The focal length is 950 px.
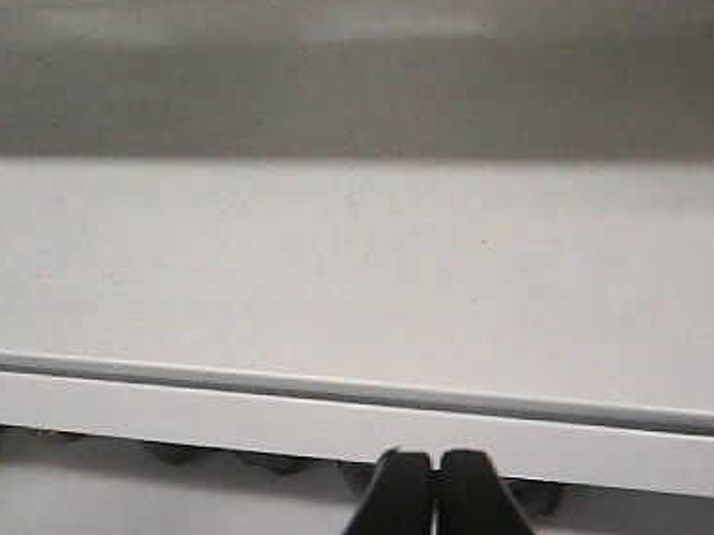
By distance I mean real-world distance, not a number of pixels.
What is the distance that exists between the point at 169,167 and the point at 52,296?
0.320ft

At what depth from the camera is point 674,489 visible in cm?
33.3

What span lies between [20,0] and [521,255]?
1.598ft

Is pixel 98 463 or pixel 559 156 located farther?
pixel 98 463

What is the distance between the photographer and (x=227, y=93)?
21.91 inches

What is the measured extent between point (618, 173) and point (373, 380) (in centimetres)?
15.1

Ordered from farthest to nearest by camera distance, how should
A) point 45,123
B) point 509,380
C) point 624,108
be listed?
point 45,123 → point 624,108 → point 509,380

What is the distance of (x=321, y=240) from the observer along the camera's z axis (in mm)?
436

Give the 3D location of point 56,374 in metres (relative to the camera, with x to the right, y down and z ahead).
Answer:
(-0.128, 0.046, 0.420)

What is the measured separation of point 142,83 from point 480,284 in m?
0.293

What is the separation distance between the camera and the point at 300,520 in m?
0.626

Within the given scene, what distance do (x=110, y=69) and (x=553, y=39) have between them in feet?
0.912

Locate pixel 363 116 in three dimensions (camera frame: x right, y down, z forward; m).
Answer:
(0.004, -0.081, 0.506)

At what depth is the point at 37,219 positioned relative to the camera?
50.8 centimetres

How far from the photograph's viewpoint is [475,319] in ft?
1.230

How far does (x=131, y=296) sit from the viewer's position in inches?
17.31

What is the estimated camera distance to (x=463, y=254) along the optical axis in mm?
406

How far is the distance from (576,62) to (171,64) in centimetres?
25.2

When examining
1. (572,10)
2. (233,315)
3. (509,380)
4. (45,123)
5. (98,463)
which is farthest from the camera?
(98,463)

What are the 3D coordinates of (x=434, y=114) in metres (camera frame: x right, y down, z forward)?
(0.040, -0.080, 0.489)

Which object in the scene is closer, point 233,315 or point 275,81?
point 233,315

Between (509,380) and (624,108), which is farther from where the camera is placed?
(624,108)

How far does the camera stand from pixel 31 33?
67.6 centimetres
